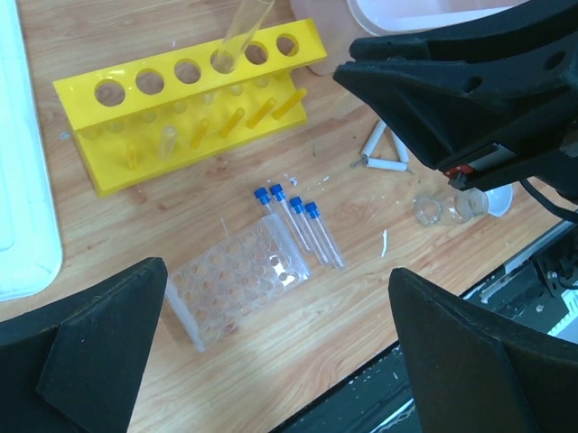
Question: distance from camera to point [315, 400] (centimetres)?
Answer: 42.9 centimetres

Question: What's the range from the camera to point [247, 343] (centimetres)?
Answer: 40.2 centimetres

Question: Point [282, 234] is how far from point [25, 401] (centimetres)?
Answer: 35.4 centimetres

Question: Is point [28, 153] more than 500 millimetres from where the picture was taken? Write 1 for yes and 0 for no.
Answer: 0

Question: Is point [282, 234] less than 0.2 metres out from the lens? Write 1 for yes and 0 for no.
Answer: 0

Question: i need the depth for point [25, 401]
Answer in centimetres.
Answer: 6.7 centimetres

